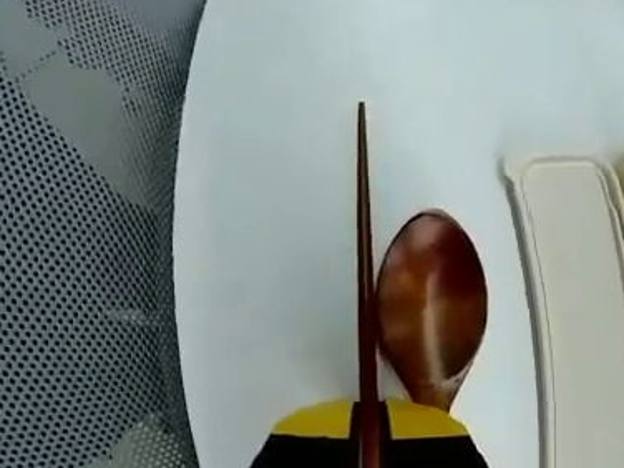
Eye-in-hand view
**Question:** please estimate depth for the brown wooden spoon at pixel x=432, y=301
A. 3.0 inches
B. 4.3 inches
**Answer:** B

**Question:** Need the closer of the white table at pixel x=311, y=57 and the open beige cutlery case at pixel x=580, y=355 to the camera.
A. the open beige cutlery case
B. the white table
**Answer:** A

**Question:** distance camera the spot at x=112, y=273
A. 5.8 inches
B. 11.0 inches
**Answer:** A

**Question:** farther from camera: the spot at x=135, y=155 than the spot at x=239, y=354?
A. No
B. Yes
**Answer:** B

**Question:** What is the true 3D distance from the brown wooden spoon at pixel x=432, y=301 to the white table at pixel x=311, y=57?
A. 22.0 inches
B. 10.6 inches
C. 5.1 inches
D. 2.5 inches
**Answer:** C

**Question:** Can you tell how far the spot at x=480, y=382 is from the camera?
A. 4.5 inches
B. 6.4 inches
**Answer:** A

